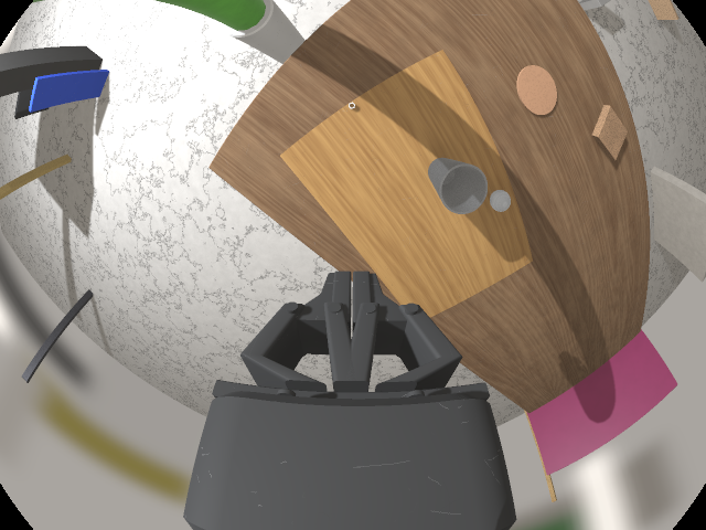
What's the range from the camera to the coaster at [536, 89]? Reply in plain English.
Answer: It's about 0.296 metres away.
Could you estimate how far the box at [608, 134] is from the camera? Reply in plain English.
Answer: Maybe 0.295 metres.
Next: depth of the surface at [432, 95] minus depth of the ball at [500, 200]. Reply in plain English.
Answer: -0.056 metres, approximately.
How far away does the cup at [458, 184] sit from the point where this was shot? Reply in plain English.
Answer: Maybe 0.384 metres.
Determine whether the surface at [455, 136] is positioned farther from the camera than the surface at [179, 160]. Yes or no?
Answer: No.
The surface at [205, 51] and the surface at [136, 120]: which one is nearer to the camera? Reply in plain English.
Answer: The surface at [205, 51] is closest.
